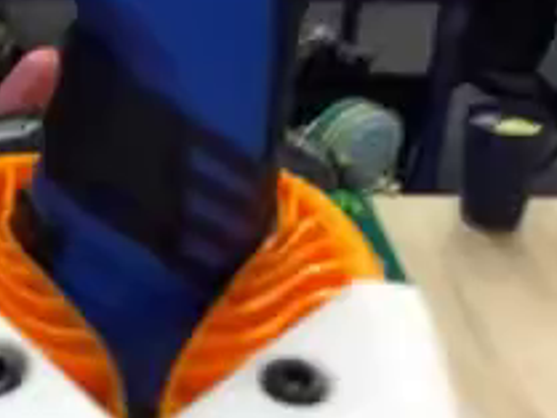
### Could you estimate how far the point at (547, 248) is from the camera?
91.7 centimeters

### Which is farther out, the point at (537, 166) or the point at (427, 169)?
the point at (427, 169)

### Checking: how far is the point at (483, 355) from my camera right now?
76.4 centimeters

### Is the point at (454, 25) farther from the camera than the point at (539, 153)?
yes

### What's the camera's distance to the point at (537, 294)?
85.0 centimeters

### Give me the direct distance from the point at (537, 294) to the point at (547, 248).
8.0 centimeters

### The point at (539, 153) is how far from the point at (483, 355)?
21.5 centimeters

